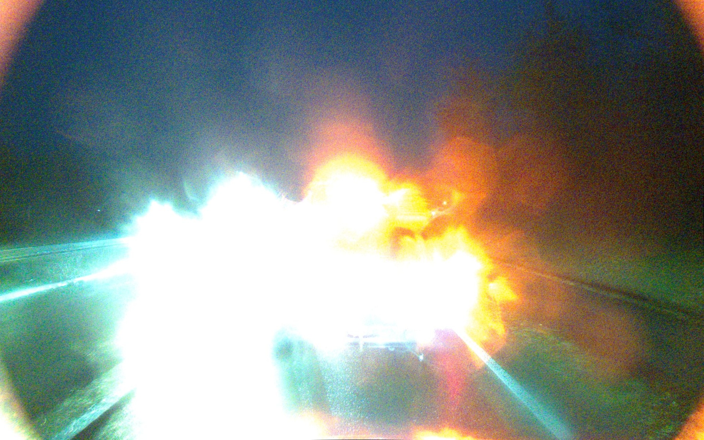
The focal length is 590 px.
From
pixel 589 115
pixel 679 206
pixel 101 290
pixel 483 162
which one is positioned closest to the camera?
pixel 101 290

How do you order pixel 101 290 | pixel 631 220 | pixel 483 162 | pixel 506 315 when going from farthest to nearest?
pixel 483 162 → pixel 631 220 → pixel 101 290 → pixel 506 315

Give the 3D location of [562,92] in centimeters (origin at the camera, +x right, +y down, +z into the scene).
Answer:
(870, -501, 2515)

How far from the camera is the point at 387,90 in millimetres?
5409

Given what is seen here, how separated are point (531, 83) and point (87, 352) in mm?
20704

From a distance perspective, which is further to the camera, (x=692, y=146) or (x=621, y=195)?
(x=621, y=195)

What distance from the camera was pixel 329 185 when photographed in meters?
5.33

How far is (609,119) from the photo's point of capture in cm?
2061

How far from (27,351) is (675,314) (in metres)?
8.88

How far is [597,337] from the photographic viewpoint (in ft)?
23.2

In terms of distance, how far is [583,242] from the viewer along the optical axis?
19463 mm

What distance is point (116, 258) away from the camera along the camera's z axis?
56.6ft

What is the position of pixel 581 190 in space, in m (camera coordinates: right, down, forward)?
(8.60, -0.94, 22.75)

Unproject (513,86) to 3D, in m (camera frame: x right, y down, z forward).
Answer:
(6.71, -5.33, 25.52)

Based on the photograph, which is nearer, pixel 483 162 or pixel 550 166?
pixel 550 166

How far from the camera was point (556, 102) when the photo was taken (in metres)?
24.7

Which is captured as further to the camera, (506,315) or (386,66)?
(506,315)

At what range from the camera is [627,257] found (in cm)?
1581

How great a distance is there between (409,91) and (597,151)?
1730 cm

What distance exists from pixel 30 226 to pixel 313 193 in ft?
101

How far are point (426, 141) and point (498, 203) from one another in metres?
27.9

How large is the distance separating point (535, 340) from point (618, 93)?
16.2 m

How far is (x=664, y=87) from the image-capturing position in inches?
712
